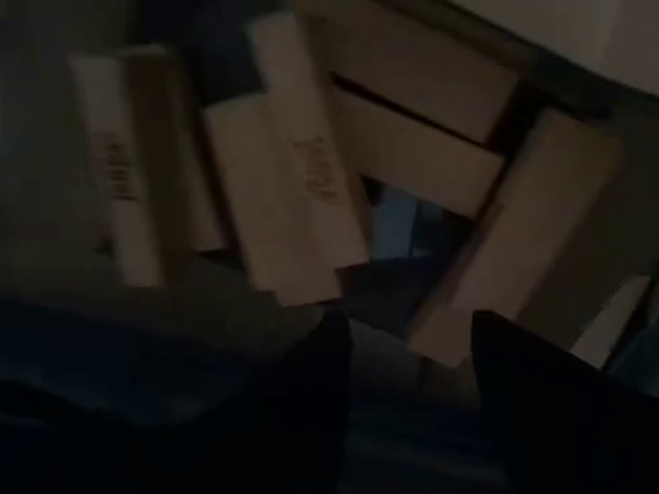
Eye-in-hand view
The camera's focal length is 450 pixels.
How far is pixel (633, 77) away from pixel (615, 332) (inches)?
4.3
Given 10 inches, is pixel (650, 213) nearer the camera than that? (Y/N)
Y
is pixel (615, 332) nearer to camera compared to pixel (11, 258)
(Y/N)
Y
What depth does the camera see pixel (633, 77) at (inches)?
5.7
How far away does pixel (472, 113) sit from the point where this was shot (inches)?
5.6
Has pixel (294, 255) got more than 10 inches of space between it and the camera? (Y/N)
N
